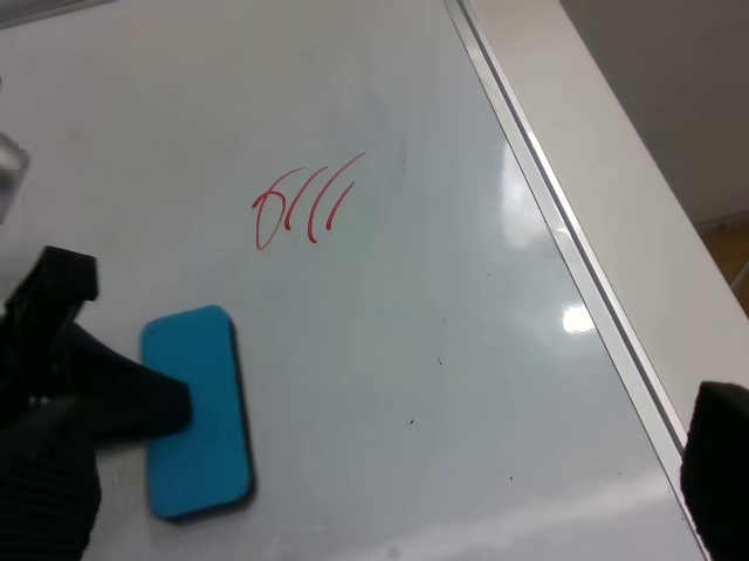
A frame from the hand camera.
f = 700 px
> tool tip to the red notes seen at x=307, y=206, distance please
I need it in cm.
37.3
